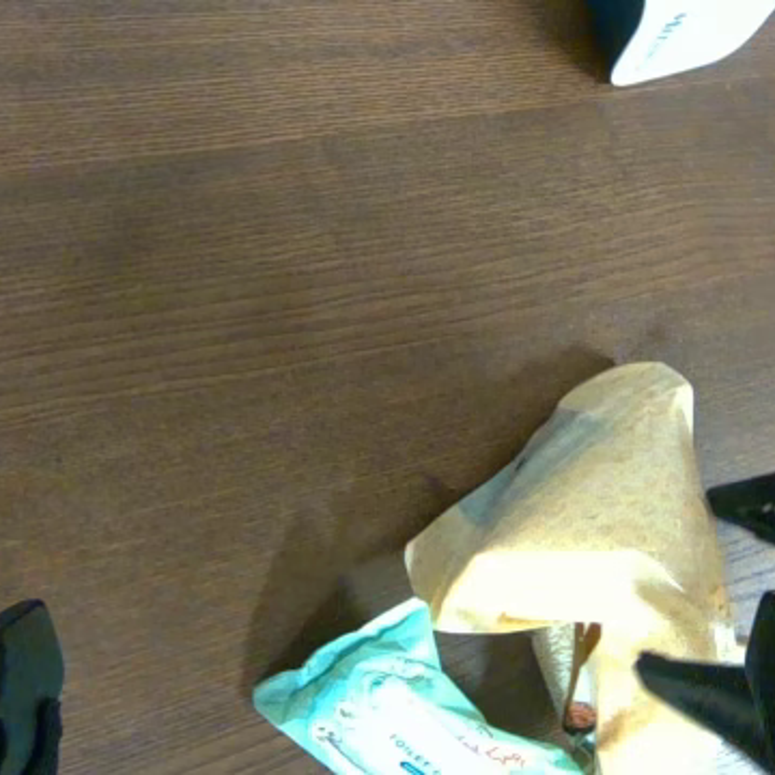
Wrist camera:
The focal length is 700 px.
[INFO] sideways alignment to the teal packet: 1.3 centimeters left
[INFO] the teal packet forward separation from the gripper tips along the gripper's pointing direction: 11.0 centimeters
